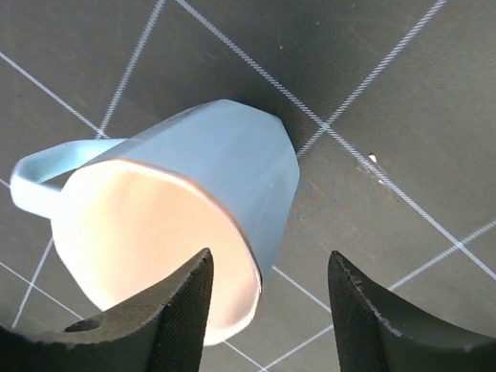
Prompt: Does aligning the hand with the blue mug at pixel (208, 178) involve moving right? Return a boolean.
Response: False

